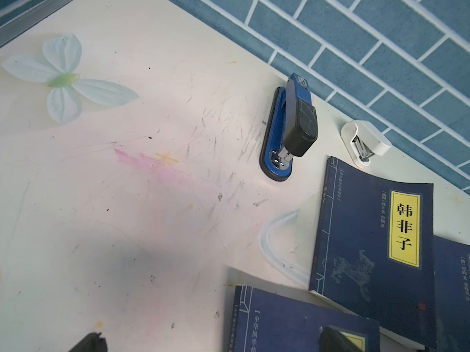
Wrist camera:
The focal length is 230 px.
Question: How much approach distance remains between the fingertips and the stapler at <292, 125>?
(A) 0.182 m (B) 0.087 m
Answer: (A) 0.182 m

Question: If the end effector travels 0.04 m straight along where it's pointed, does it stop short of the book at <281, 339>?
(A) Yes (B) No
Answer: (A) Yes

Question: which way to nudge the arm for the book at <281, 339>, left or right
(A) right (B) left
Answer: (A) right

Question: How far should you strafe to line up with the stapler at <292, 125>?
(A) left 0.083 m (B) right 0.083 m
Answer: (B) right 0.083 m

Question: wrist view, fingers at the book at <281, 339>, up or down?
(A) up (B) down
Answer: (B) down

